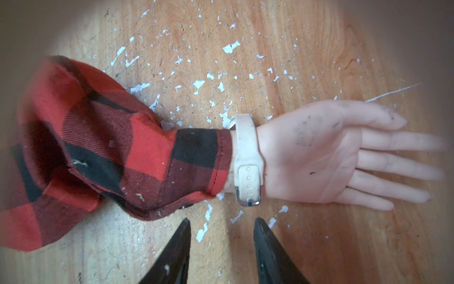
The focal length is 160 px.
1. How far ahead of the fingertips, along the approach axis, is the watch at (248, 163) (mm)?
Approximately 31 millimetres.
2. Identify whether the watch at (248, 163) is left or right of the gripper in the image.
Right.
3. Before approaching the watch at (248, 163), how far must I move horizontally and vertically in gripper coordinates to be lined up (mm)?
18 millimetres right and 23 millimetres up.
